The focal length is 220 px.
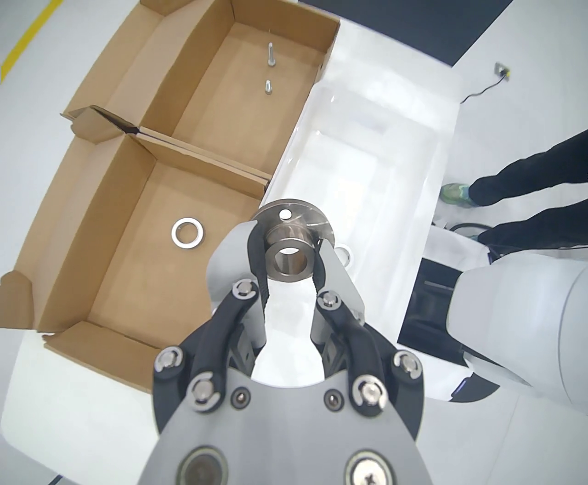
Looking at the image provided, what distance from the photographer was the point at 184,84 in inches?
14.24

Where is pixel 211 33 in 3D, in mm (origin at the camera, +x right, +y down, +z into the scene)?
(-136, -380, 369)

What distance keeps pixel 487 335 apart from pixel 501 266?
123 mm

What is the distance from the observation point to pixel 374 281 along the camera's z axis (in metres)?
0.38

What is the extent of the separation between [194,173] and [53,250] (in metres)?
0.25

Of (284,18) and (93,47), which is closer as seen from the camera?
(284,18)

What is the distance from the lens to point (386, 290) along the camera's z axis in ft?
1.25

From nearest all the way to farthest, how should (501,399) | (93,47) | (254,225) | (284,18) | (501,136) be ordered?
1. (254,225)
2. (284,18)
3. (93,47)
4. (501,399)
5. (501,136)

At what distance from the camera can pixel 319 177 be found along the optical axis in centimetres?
38.9

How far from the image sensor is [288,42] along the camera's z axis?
41.2 centimetres

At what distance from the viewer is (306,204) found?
13.3 centimetres

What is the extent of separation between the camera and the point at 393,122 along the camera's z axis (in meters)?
0.32

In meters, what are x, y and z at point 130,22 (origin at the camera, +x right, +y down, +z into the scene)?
(-0.344, -0.489, 0.428)

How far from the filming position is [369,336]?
3.03 inches

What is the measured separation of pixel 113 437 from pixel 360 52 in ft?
2.71

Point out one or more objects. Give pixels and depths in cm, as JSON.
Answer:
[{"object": "tray", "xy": [367, 151], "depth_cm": 40.0}, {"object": "hub", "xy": [292, 216], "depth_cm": 13.4}]

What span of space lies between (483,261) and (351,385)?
1.00 meters

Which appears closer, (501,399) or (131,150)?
(131,150)
